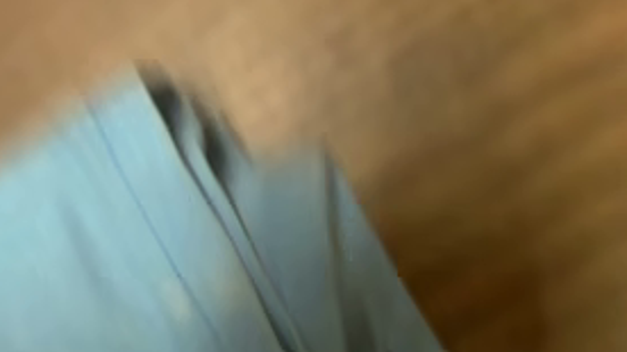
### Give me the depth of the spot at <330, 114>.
5.2 in

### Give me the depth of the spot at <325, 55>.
5.2 in

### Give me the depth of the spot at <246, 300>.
5.1 in

